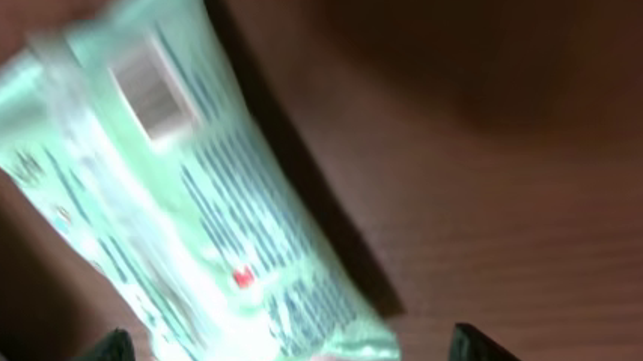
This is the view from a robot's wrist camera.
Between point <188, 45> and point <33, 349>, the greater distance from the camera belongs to point <33, 349>.
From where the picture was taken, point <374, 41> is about 14.6 cm away.
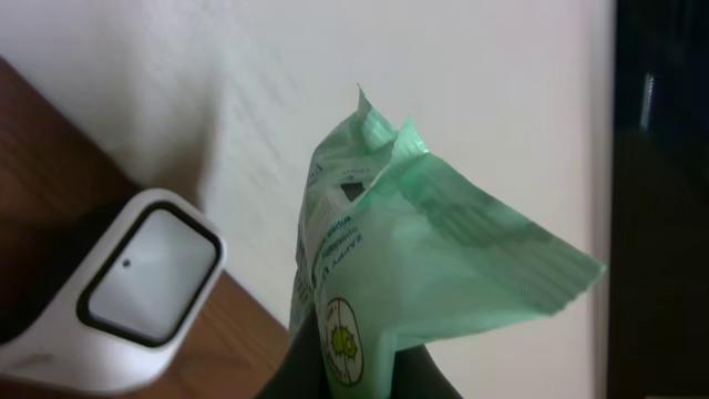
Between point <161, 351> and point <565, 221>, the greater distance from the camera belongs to point <565, 221>.
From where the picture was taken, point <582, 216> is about 29.9 cm away.
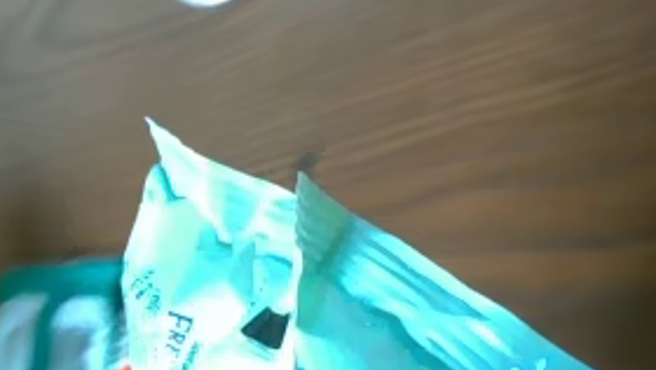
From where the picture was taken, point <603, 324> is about 24.8 cm away.
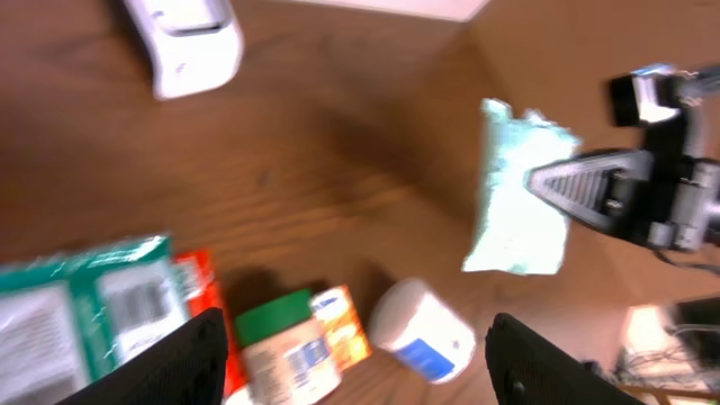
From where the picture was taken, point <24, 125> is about 28.9 cm away.
